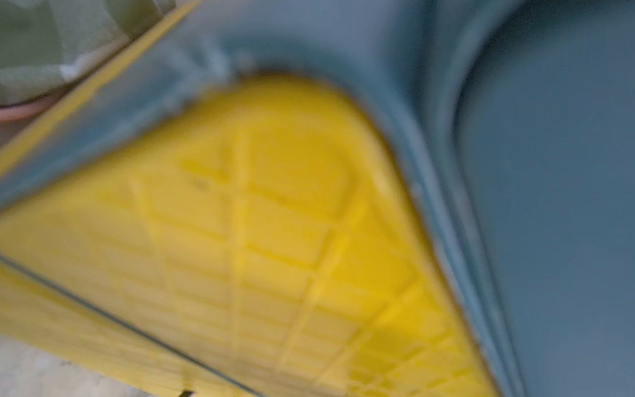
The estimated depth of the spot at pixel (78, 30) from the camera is 124 mm.
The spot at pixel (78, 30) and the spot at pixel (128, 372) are 114 mm apart.
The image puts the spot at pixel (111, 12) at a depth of 122 mm.
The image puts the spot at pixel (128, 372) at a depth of 127 mm.
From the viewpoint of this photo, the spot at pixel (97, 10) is 123 mm away.
